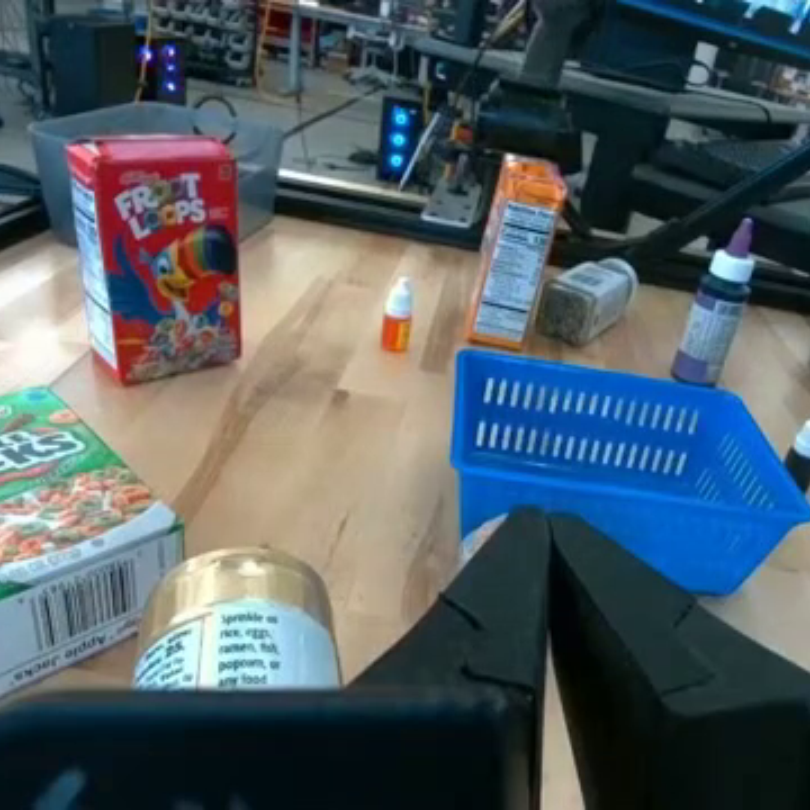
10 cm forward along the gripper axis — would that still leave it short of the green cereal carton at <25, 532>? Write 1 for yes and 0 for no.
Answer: 1
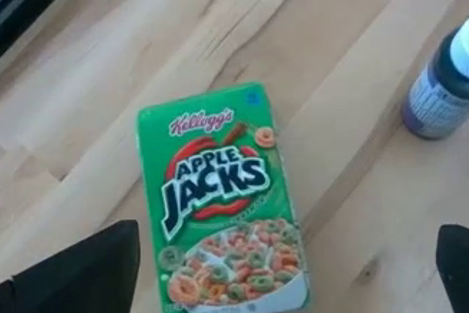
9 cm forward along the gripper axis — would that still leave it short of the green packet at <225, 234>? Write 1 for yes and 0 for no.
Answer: 1
